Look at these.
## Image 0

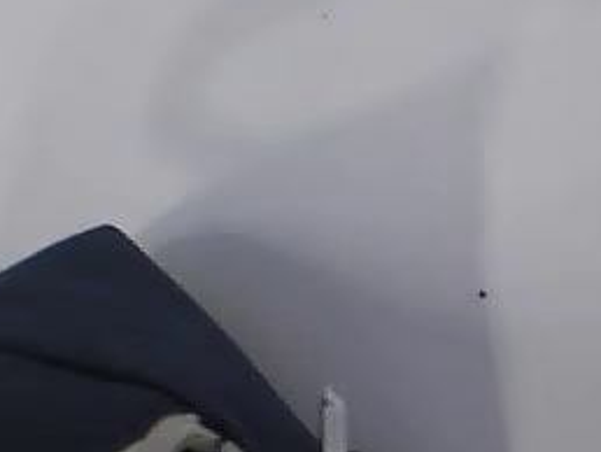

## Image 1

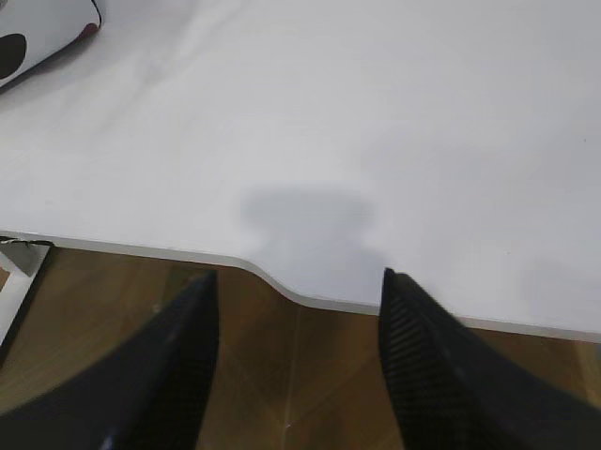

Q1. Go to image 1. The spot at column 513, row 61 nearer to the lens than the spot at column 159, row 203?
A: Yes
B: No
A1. B

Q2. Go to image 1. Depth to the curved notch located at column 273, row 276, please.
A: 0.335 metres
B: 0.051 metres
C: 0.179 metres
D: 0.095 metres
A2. A

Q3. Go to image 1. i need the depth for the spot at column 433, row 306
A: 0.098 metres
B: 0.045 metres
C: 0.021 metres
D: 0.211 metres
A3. A

